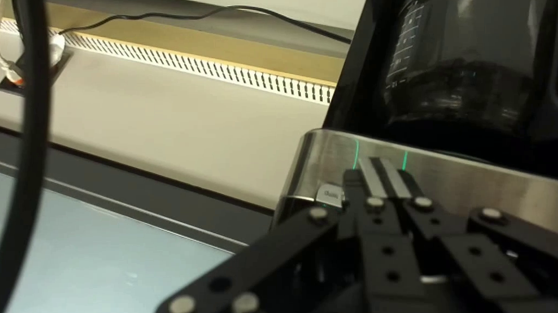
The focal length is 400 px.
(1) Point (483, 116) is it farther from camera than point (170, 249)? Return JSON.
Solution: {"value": false}
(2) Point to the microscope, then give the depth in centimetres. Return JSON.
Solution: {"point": null, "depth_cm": null}
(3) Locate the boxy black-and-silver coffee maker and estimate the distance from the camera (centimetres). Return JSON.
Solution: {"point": [498, 185], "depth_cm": 19.8}
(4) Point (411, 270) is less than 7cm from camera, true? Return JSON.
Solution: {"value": false}
